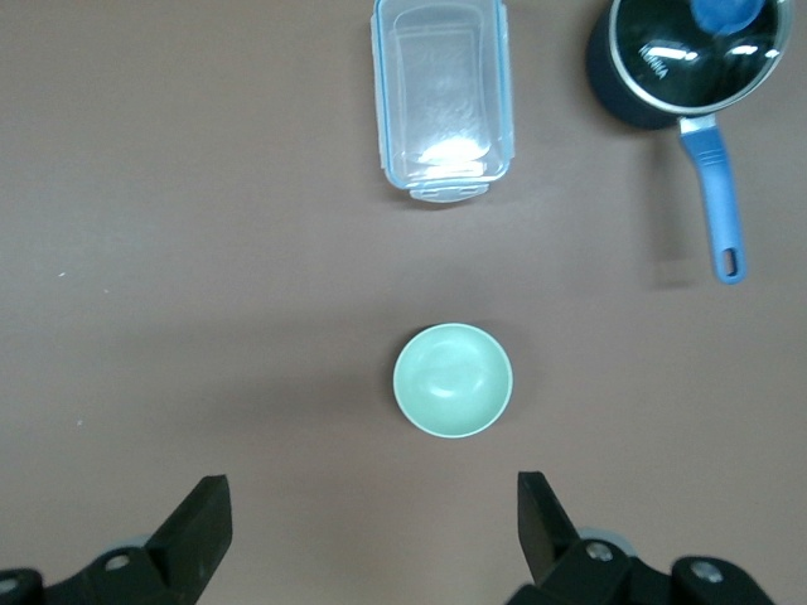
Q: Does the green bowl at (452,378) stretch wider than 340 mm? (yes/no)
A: No.
